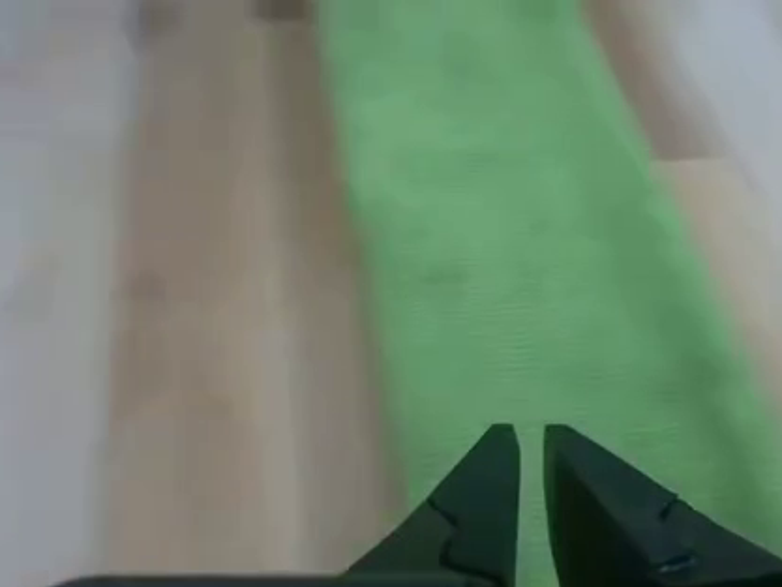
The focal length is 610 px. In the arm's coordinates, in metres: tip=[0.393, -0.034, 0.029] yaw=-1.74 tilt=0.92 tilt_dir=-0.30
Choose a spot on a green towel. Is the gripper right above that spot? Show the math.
Green towel: pixel (550, 321)
Spot straight below the gripper: (483, 512)
Error right in the image ≈ 0.021 m
Error up in the image ≈ 0.056 m
Image right, in the arm's axes = (cos(yaw), sin(yaw)) = (cos(-1.74), sin(-1.74)) = (-0.168, -0.986)
Image up, in the arm's axes = (-sin(yaw), cos(yaw)) = (0.986, -0.168)
Move = error right · image right + error up · image up = 0.021 · (-0.168, -0.986) + 0.056 · (0.986, -0.168) = (0.052, -0.030) m
Target = tip + move = (0.393, -0.034) + (0.052, -0.030) = (0.445, -0.064) m
Length of the move = √(0.052² + (-0.030)²) = 0.060 m
Lined up (within 0.02 m)? 0.060 ≥ 0.02, so no
